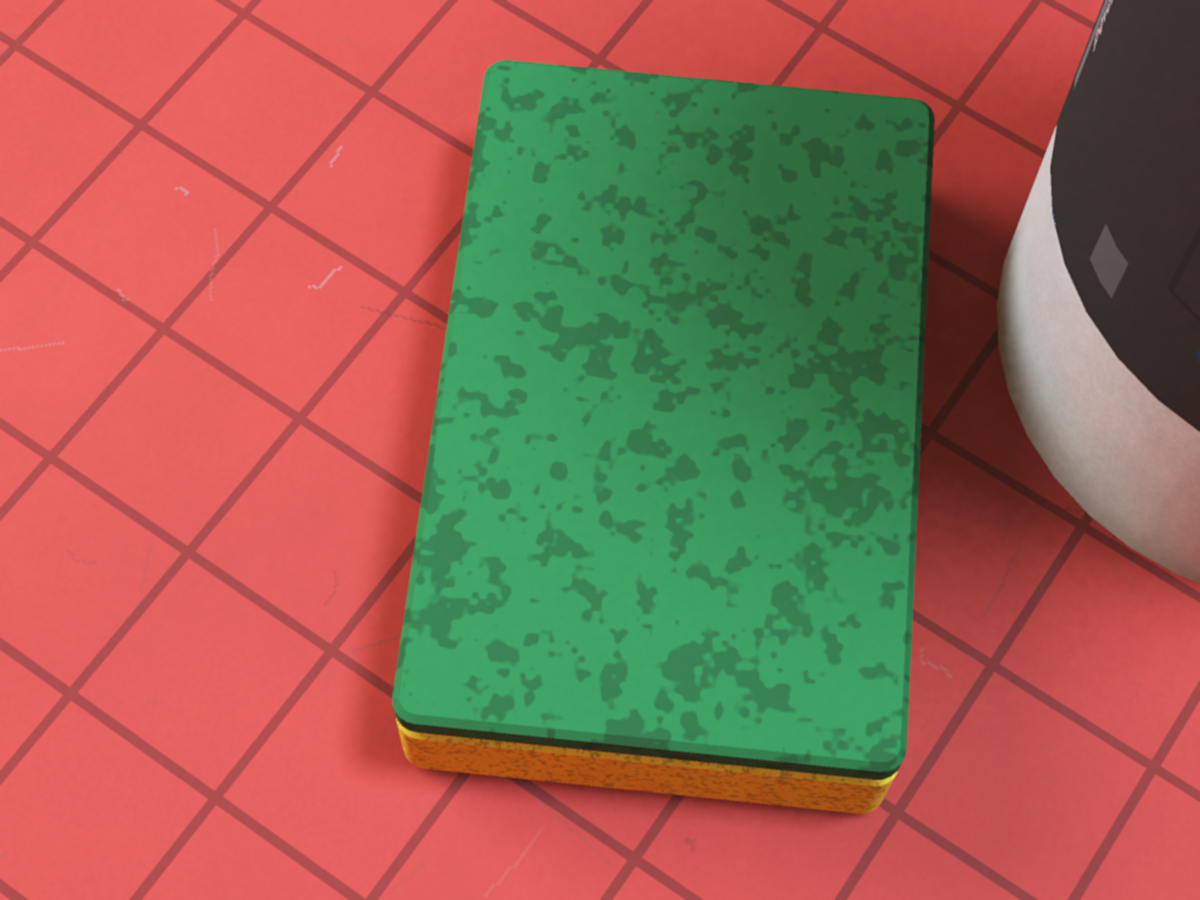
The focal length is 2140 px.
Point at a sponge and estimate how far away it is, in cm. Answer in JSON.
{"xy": [676, 442], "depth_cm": 29.5}
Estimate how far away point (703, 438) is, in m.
0.295
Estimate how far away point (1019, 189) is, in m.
0.341
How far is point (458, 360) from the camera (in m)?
0.300
